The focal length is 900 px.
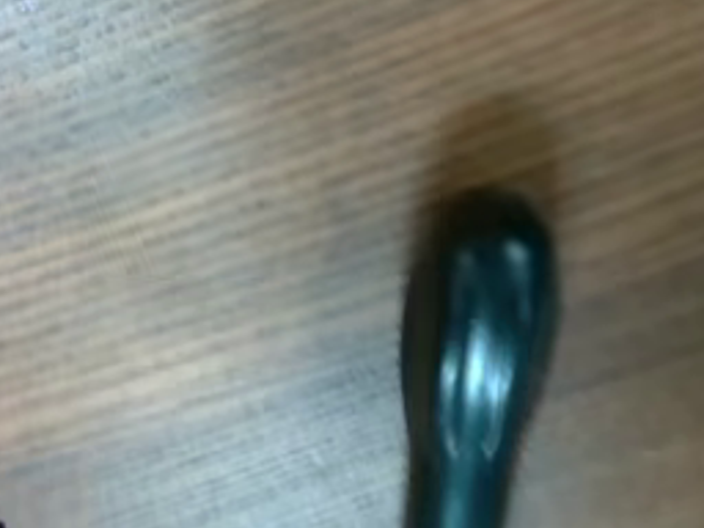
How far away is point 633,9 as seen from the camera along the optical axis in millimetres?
123

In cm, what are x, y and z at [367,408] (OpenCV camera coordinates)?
(0.3, 2.5, 15.4)

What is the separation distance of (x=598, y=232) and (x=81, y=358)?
8.8 centimetres

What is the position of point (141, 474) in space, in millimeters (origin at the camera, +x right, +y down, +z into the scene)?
(-37, 37, 164)

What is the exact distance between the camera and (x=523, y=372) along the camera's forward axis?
0.129m

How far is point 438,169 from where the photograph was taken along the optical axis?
5.33 inches

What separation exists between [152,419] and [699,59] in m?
0.107

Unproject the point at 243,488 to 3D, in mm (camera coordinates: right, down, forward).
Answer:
(-19, 40, 164)

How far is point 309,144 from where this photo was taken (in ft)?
0.445

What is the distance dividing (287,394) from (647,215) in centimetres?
6.7

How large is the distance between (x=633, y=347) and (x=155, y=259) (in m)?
0.079

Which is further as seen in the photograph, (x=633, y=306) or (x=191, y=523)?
(x=191, y=523)

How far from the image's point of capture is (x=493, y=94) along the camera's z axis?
0.130 metres

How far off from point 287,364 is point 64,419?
41 millimetres

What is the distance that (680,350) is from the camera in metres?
0.145

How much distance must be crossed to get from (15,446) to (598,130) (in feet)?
0.374

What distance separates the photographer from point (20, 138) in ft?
0.457

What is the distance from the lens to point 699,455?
153 mm

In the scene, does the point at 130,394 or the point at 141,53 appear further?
the point at 130,394

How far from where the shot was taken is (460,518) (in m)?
0.143

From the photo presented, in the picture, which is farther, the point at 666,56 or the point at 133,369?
the point at 133,369
